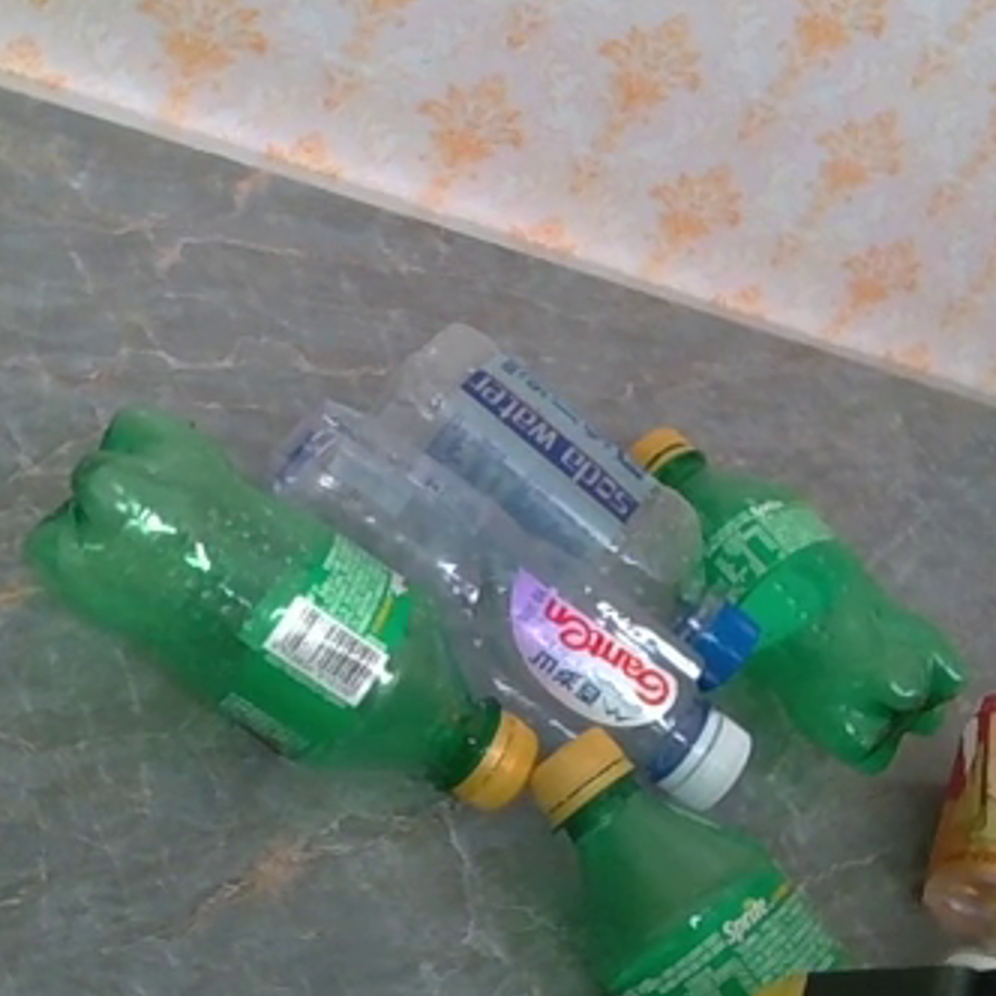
In this shot, the vertical image direction of the Sprite bottle @ (688, 940) with respect to the Ganten bottle @ (598, 655) is down.
Increasing the gripper's distance from the Ganten bottle @ (598, 655) requires a lateral move to the left.
In image terms, to be aligned with the gripper, the Sprite bottle @ (688, 940) must travel to the left.
